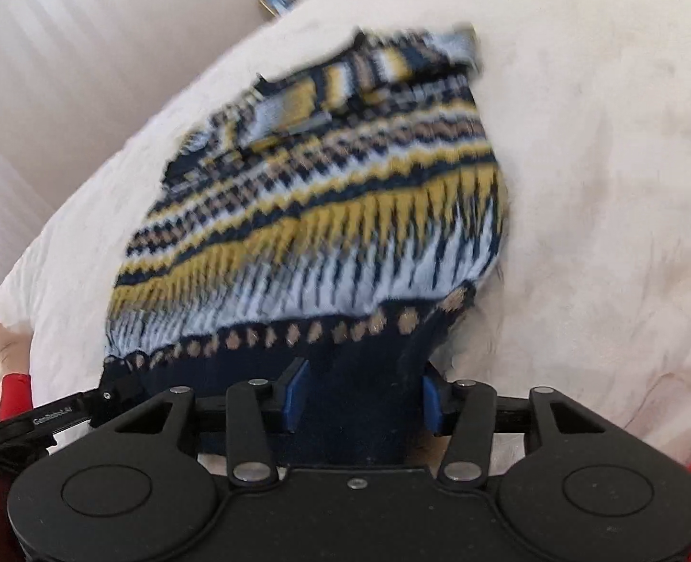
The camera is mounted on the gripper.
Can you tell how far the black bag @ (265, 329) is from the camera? The camera can't see the black bag from here.
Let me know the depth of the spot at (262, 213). 26.4 cm.
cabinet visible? No.
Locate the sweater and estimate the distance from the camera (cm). (331, 210), 22.3 cm
